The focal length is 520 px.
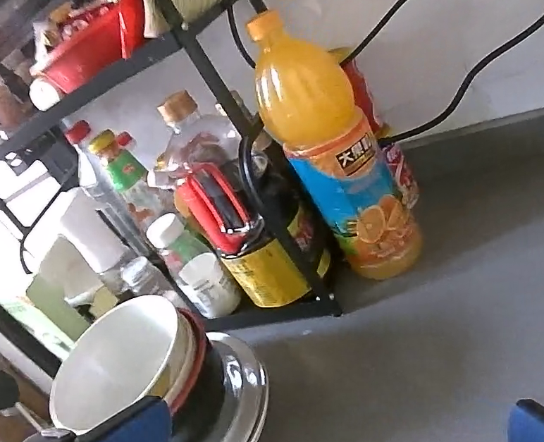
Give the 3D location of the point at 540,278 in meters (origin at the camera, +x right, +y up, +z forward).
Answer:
(0.238, -0.048, 0.421)

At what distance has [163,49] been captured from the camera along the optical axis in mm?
418

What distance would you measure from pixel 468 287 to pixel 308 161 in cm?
18.7

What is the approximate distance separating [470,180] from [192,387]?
385 mm

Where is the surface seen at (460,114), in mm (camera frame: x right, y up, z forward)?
(214, 126, 571)

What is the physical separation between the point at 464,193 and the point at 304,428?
316 mm

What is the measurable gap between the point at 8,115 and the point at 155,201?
234mm

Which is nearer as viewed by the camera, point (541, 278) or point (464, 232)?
point (541, 278)

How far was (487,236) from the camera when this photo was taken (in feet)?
1.625

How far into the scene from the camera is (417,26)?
51.7cm

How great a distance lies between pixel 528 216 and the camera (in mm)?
485

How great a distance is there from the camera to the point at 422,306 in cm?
47.4

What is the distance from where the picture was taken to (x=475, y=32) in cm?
50.1

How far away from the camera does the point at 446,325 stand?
44.1 cm

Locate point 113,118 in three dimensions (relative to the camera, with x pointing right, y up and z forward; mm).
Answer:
(-221, 144, 699)

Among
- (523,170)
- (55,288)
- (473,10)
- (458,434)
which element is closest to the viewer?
(458,434)

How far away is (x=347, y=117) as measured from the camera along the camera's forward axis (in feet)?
1.436

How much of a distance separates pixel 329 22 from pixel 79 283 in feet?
1.575

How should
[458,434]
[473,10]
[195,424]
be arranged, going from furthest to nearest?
1. [473,10]
2. [195,424]
3. [458,434]

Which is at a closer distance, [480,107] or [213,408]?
[213,408]

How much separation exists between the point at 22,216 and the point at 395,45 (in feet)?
2.556

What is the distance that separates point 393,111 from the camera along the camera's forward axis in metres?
0.591

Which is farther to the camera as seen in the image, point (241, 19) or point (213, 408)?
point (241, 19)
